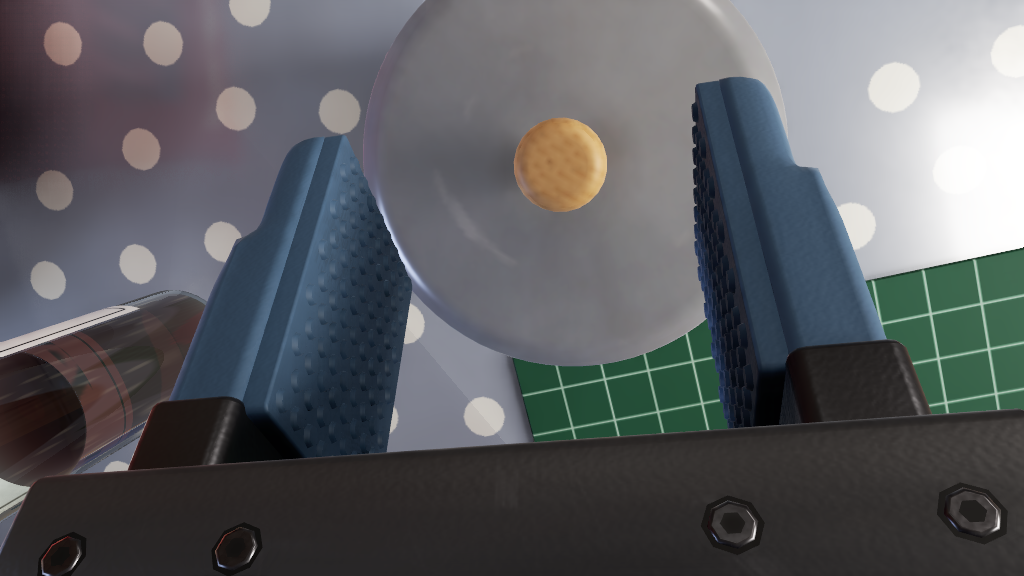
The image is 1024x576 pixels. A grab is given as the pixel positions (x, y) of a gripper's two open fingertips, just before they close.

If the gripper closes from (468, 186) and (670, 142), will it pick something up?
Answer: Yes

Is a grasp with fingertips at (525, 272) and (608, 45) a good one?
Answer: Yes

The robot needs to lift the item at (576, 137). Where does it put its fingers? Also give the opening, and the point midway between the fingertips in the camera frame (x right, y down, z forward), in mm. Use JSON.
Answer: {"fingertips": [[541, 73], [588, 250]], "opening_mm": 44, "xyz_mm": [13, -30, 182]}

